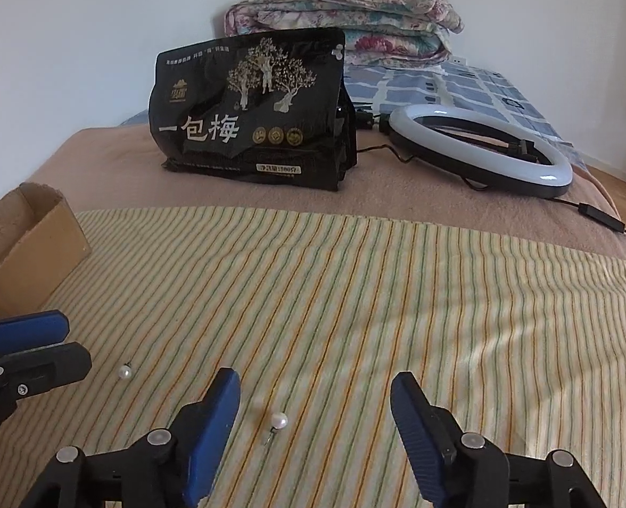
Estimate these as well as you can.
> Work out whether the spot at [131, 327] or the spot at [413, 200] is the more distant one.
The spot at [413, 200]
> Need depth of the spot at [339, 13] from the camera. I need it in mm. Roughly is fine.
810 millimeters
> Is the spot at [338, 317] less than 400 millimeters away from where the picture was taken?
Yes
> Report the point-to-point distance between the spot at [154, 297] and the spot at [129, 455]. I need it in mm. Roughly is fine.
168 millimeters
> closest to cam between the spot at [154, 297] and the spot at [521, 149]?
The spot at [154, 297]
